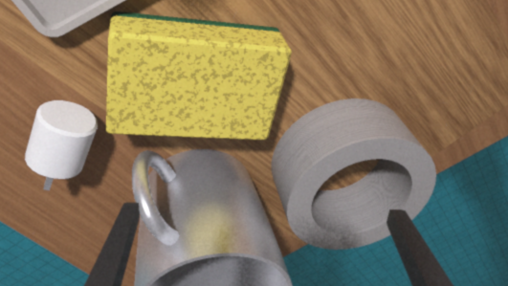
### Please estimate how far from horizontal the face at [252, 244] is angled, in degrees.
~89°

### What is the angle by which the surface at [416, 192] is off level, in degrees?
~1°

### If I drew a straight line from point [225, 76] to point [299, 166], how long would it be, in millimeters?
~89 mm

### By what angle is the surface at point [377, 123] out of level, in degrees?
~90°

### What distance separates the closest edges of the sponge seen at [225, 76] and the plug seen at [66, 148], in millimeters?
~9 mm

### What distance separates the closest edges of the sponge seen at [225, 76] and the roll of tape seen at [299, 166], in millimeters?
~30 mm

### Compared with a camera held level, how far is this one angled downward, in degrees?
~50°

